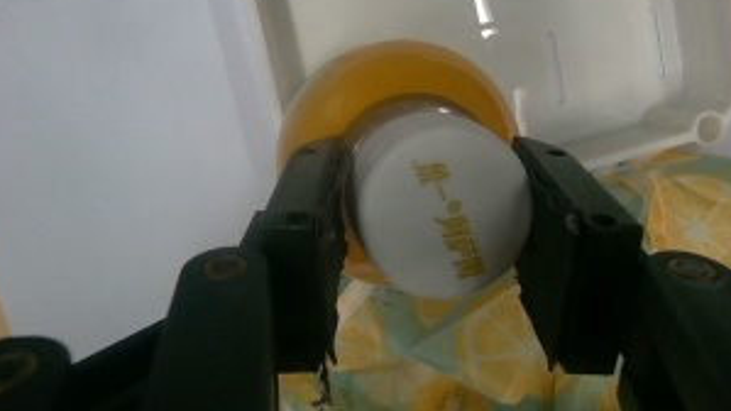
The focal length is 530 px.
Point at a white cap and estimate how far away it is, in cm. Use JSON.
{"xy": [441, 182], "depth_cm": 8.9}
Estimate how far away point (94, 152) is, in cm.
23.7
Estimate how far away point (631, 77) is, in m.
0.261
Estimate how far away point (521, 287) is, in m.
0.096
